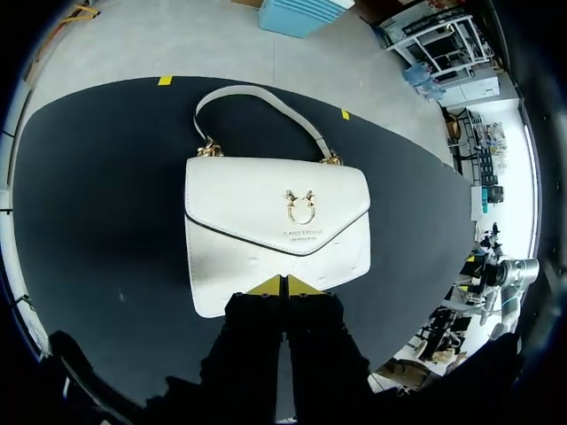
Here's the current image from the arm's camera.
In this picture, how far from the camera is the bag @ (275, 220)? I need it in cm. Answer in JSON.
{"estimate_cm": 15.3}
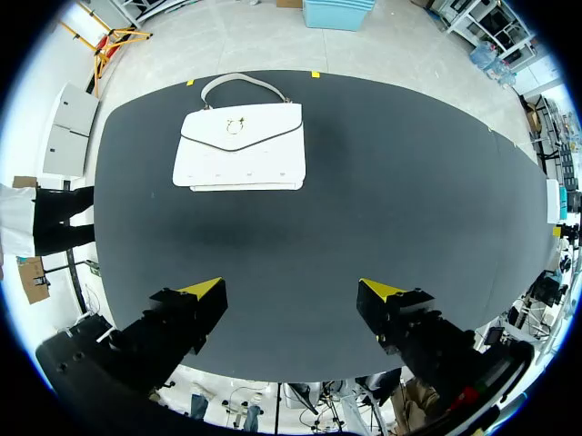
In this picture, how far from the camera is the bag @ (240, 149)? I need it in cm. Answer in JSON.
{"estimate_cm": 24.9}
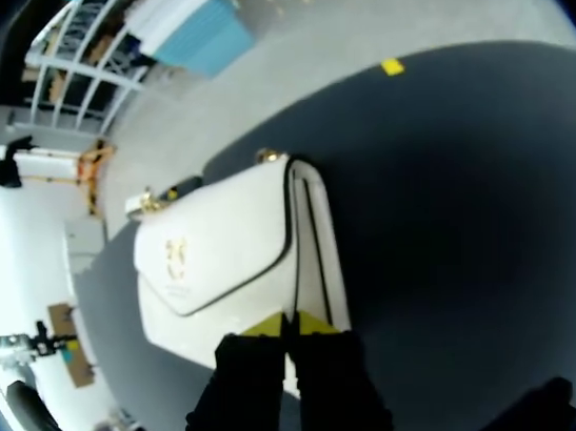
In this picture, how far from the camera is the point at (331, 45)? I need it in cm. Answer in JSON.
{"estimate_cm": 99.8}
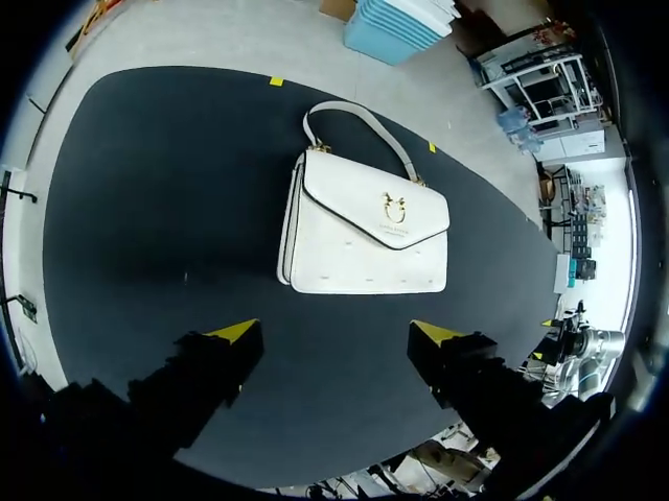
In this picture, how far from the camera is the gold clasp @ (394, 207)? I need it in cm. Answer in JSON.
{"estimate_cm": 21.8}
